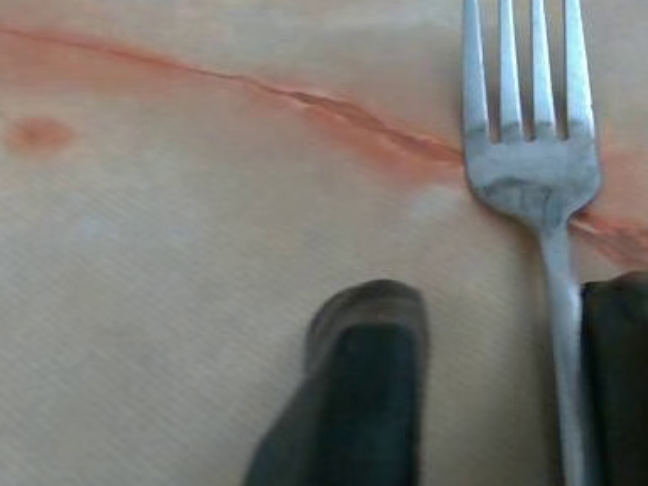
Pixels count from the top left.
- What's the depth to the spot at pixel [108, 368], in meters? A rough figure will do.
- Somewhere near 0.11 m.
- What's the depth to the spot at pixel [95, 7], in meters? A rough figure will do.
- Somewhere near 0.16 m.
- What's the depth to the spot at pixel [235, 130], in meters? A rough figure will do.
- Somewhere near 0.13 m.
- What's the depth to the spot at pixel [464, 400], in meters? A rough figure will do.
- Somewhere near 0.09 m.
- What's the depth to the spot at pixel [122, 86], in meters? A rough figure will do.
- Somewhere near 0.15 m.
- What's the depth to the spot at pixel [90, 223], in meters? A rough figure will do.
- Somewhere near 0.13 m.
